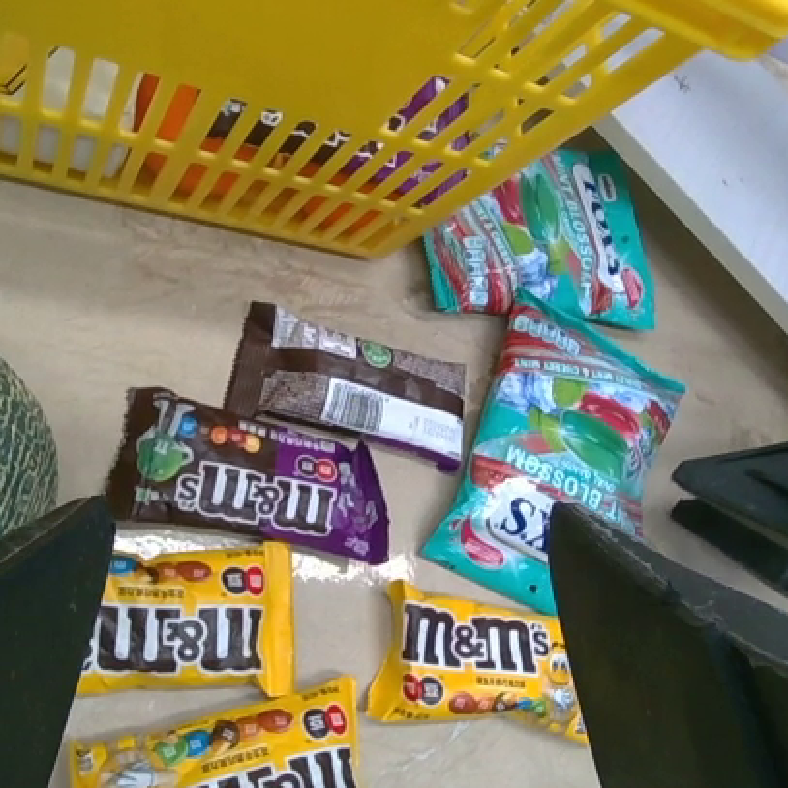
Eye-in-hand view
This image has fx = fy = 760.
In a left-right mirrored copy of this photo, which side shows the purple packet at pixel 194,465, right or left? right
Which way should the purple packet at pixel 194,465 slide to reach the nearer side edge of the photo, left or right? left
